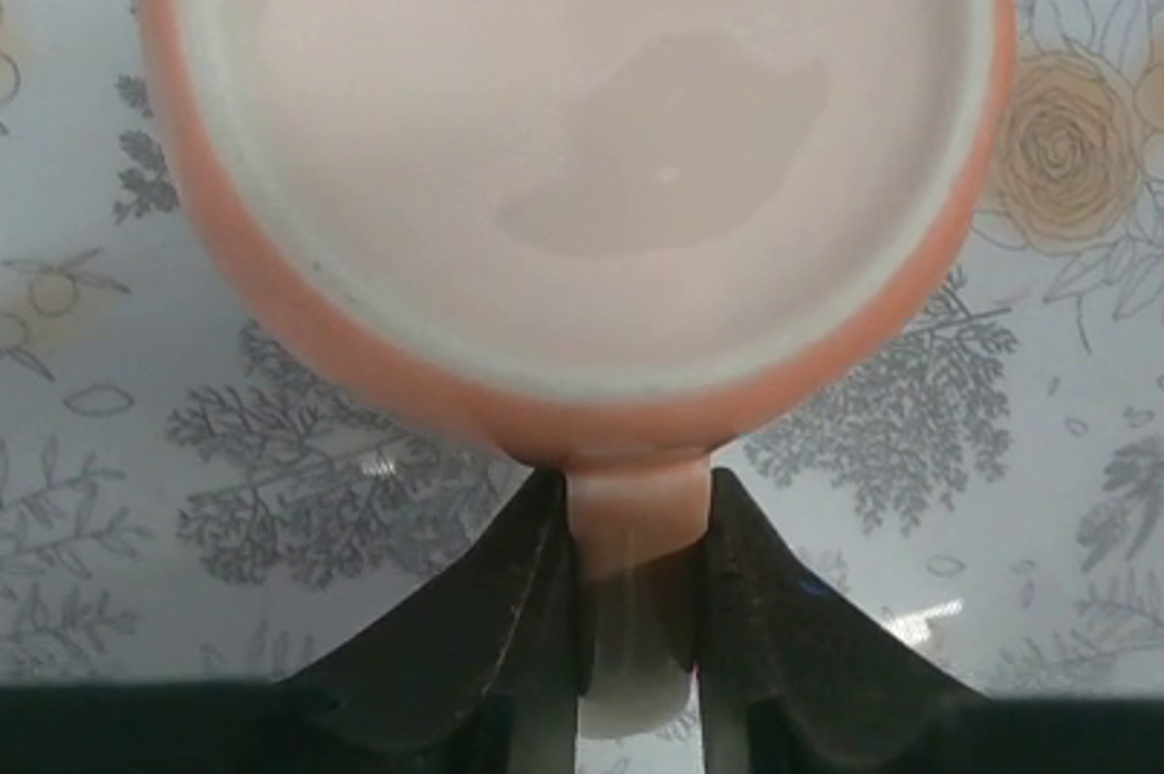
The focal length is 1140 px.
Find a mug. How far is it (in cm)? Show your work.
Position in the image: (584, 24)
Endpoints: (148, 53), (1009, 53)
Apparent span = 1009 - 148 = 861 px
Physical span ~ 7.8 cm
Distance from the camera = focal length * physical span / apparent span = 1140 * 7.8 / 861 = 10.3 cm
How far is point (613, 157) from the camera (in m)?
0.095
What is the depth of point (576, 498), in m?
0.111
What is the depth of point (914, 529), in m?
0.215
